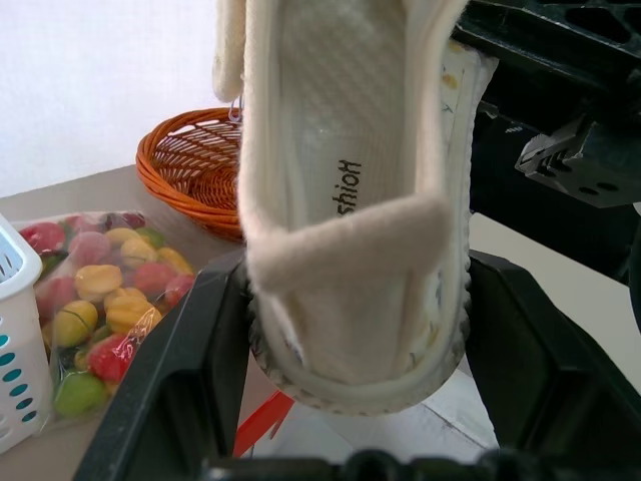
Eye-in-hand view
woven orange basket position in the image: (189, 160)
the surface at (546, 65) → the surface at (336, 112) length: 5.1cm
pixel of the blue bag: Not in view
